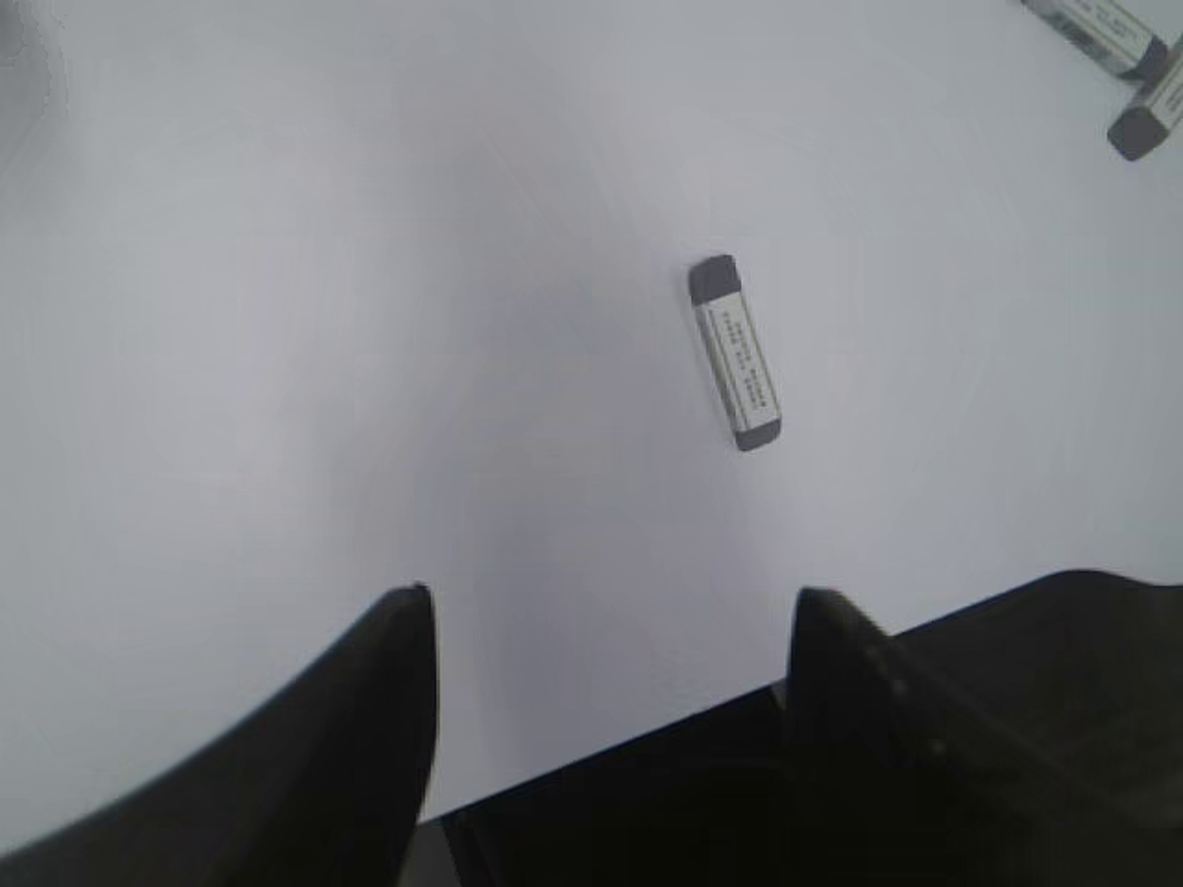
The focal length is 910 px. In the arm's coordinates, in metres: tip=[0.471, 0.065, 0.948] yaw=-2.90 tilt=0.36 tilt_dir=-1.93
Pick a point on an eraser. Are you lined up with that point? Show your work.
Eraser: pixel (716, 291)
Where the gripper would land: (491, 481)
Gap right in the picture ~ 0.070 m
Gap up in the picture ~ 0.060 m
Picture right, in the arm's axes = (cos(yaw), sin(yaw)) = (cos(-2.90), sin(-2.90)) = (-0.971, -0.239)
Picture up, in the arm's axes = (-sin(yaw), cos(yaw)) = (0.239, -0.971)
Move = gap right * picture right + gap up * picture up = 0.070 * (-0.971, -0.239) + 0.060 * (0.239, -0.971) = (-0.054, -0.075) m
New position = tip + move = (0.471, 0.065) + (-0.054, -0.075) = (0.417, -0.010) m
Length of the move = sqrt((-0.054)**2 + (-0.075)**2) = 0.092 m
Lined up (within 0.02 m)? 0.092 >= 0.02, so no
